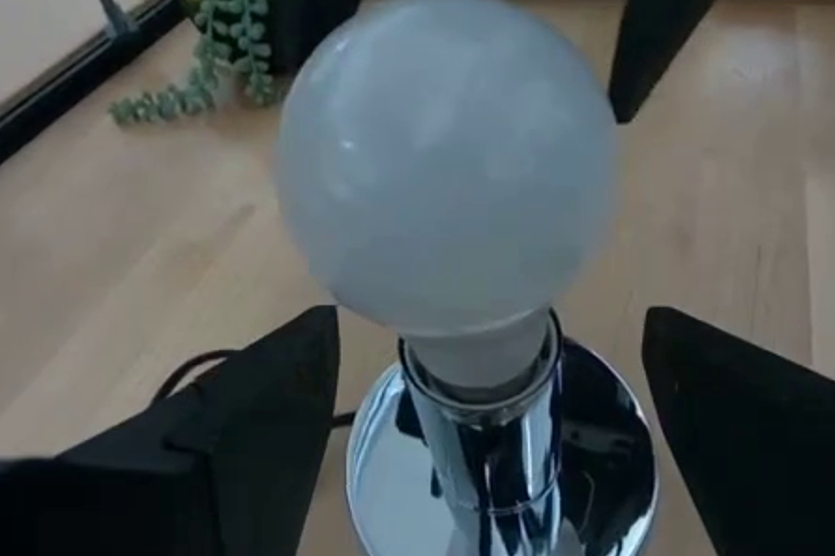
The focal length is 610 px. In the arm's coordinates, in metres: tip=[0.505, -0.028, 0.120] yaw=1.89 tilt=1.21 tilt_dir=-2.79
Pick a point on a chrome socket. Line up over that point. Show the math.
Chrome socket: at (474, 437)
Spot straight below the gripper: (490, 334)
Gap right in the picture ~ -0.005 m
Gap up in the picture ~ 0.009 m (measured in the arm's xy plane; from this camera angle, the point appears below the landing spot)
Picture right, in the arm's axes = (cos(yaw), sin(yaw)) = (cos(1.89), sin(1.89)) = (-0.314, 0.949)
Picture up, in the arm's axes = (-sin(yaw), cos(yaw)) = (-0.949, -0.314)
Move = gap right * picture right + gap up * picture up = -0.005 * (-0.314, 0.949) + 0.009 * (-0.949, -0.314) = (-0.007, -0.008) m
New position = tip + move = (0.505, -0.028) + (-0.007, -0.008) = (0.498, -0.036) m
Distance to move = sqrt((-0.007)**2 + (-0.008)**2) = 0.011 m
Lined up before moving (within 0.02 m)? 0.011 < 0.02, so yes
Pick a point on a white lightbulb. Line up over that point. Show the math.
White lightbulb: at (448, 167)
Spot straight below the gripper: (490, 334)
Gap right in the picture ~ -0.003 m
Gap up in the picture ~ -0.003 m
Picture right, in the arm's axes = (cos(yaw), sin(yaw)) = (cos(1.89), sin(1.89)) = (-0.314, 0.949)
Picture up, in the arm's axes = (-sin(yaw), cos(yaw)) = (-0.949, -0.314)
Move = gap right * picture right + gap up * picture up = -0.003 * (-0.314, 0.949) + (-0.003) * (-0.949, -0.314) = (0.004, -0.002) m
New position = tip + move = (0.505, -0.028) + (0.004, -0.002) = (0.509, -0.030) m
Distance to move = sqrt(0.004**2 + (-0.002)**2) = 0.004 m
Lined up before moving (within 0.02 m)? 0.004 < 0.02, so yes
